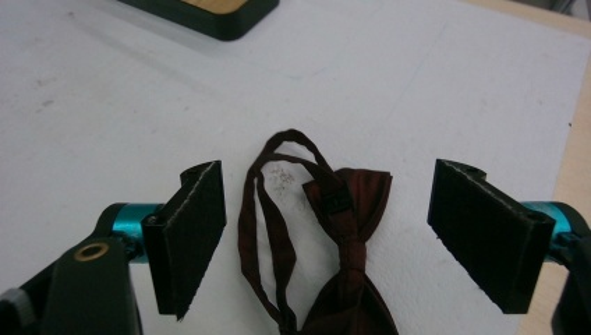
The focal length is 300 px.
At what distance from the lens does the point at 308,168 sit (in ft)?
0.605

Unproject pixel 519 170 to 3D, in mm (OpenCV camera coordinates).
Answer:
(159, 3, 213)

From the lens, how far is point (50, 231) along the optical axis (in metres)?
0.203

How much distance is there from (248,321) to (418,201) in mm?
131

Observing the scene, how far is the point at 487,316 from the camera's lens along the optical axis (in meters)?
0.166

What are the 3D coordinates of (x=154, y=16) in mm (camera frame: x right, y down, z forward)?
(-157, -168, 335)

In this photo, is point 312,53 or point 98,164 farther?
point 312,53

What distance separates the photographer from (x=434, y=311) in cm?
16.8

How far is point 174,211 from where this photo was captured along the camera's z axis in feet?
0.238

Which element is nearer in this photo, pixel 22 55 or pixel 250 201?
pixel 250 201

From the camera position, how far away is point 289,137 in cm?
22.4

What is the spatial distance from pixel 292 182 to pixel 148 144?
11.9cm

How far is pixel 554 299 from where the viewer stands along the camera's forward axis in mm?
169

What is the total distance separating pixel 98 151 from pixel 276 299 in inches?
7.10

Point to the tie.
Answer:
(349, 236)

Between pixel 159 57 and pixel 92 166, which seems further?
pixel 159 57

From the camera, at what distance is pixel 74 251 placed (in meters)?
0.061
